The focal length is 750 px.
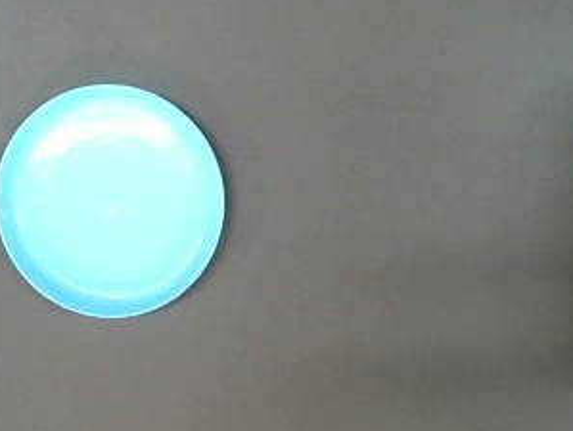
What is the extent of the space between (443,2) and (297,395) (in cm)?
33.2

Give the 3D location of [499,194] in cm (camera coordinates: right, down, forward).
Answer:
(16.7, -1.5, 61.6)

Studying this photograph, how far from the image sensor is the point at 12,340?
60.4 cm

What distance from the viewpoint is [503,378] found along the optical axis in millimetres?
625

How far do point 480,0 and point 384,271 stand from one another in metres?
0.220

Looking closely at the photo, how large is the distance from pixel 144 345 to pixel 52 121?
0.648 feet

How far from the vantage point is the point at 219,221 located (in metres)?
0.591

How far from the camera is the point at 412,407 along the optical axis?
623mm

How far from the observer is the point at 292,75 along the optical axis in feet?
1.981

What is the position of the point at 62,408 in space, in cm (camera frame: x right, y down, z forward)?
(-19.2, 16.6, 61.0)

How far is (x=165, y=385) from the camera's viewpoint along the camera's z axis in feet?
2.010

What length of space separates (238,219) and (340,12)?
0.179m

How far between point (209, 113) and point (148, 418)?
0.260 metres

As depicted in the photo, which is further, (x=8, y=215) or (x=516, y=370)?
(x=516, y=370)

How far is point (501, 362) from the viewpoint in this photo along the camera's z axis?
0.624m

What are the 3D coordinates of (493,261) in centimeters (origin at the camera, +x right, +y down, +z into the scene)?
(16.5, 3.9, 61.9)

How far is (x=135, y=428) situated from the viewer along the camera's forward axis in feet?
2.013

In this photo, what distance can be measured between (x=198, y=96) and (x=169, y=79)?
27 mm

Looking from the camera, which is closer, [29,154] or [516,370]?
[29,154]

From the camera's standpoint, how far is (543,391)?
2.057 feet
